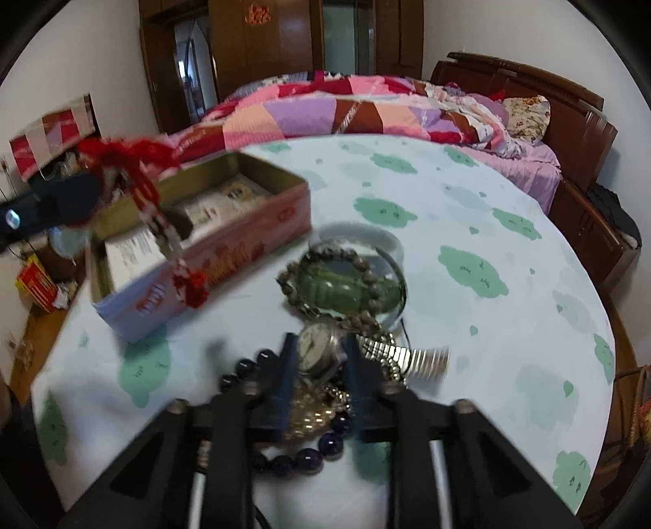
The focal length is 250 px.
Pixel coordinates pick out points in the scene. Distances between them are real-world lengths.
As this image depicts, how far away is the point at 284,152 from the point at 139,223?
23.1 cm

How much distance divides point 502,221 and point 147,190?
0.315 m

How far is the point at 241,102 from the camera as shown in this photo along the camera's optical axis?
88.9cm

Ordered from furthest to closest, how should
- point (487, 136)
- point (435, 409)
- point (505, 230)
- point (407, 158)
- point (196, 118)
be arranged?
point (196, 118)
point (487, 136)
point (407, 158)
point (505, 230)
point (435, 409)

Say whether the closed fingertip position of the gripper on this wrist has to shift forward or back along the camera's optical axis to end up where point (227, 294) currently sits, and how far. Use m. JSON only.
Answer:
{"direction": "forward", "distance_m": 0.052}

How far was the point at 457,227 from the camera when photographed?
0.220 meters

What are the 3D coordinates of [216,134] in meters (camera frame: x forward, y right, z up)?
(0.714, -0.354, 0.498)

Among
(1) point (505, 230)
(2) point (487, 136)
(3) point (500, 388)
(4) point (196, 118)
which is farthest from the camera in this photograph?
(4) point (196, 118)

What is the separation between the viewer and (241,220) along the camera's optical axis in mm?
168

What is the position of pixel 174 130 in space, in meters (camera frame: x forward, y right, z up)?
(2.685, -2.058, 2.118)

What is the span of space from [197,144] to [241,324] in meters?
0.833

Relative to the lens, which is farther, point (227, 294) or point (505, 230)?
point (505, 230)

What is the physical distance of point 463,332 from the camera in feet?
0.488

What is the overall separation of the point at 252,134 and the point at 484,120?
3.391 feet

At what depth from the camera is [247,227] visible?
175 mm

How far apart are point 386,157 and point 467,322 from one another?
266 mm

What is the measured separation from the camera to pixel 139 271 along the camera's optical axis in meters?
0.191

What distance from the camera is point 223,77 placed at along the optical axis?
2.172 m

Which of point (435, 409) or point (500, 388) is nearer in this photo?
point (435, 409)

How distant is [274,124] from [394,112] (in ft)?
1.502

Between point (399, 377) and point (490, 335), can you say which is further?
point (490, 335)

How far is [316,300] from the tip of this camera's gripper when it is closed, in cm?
3.1

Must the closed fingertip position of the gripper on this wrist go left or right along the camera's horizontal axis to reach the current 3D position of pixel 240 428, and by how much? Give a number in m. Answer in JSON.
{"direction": "left", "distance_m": 0.023}

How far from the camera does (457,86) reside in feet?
4.661

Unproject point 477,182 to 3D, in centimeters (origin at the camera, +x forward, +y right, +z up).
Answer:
(27.4, 22.0, 13.1)

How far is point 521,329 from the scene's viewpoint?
14.1 centimetres

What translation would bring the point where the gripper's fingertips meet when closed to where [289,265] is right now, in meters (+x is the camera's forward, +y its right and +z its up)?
(0.033, -0.020, 0.044)
